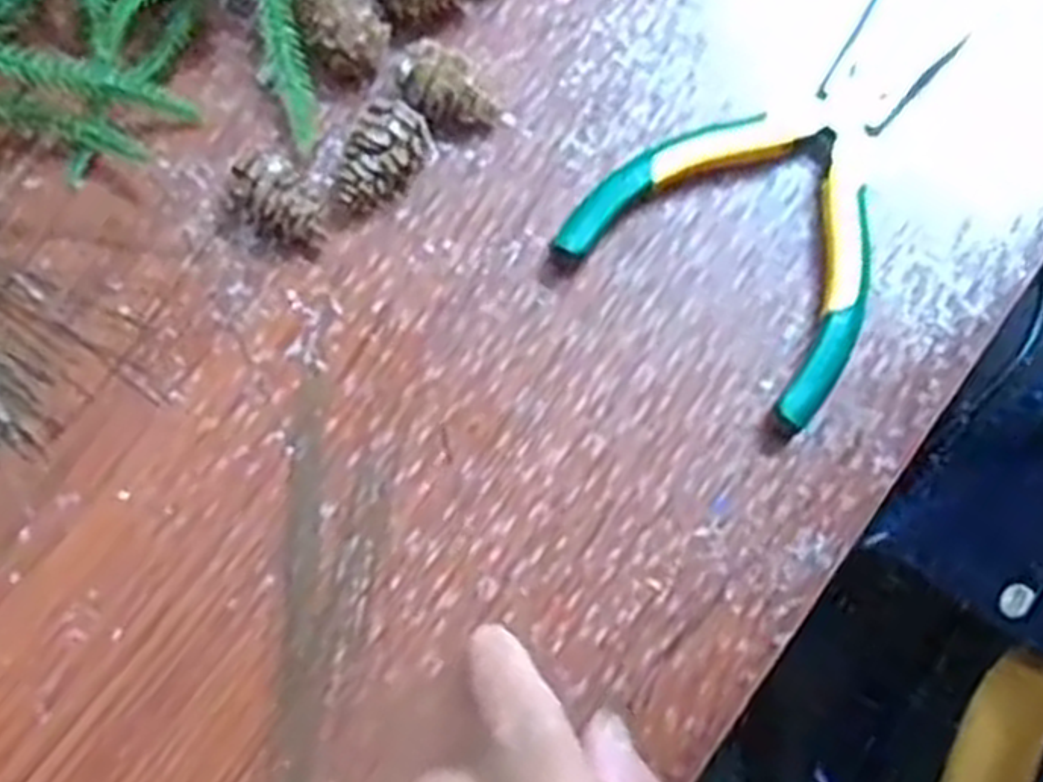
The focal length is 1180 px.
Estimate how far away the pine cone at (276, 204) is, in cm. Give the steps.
Edge pixels: (224, 204), (328, 204)
True size ≈ 3.3 cm
Size in the image = 328 − 224 = 104 px
Depth = focal length × true size ÷ size in the image = 1180 × 3.3 ÷ 104 = 37.4 cm
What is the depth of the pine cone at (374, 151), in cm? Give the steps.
Edge pixels: (415, 110), (334, 208)
True size ≈ 4.1 cm
Size in the image = √((415 − 334)² + (208 − 110)²) = 127 px
Depth = focal length × true size ÷ size in the image = 1180 × 4.1 ÷ 127 = 38.1 cm
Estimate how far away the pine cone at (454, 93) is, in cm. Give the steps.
Edge pixels: (406, 48), (488, 132)
True size ≈ 3.9 cm
Size in the image = √((488 − 406)² + (132 − 48)²) = 117 px
Depth = focal length × true size ÷ size in the image = 1180 × 3.9 ÷ 117 = 39.3 cm
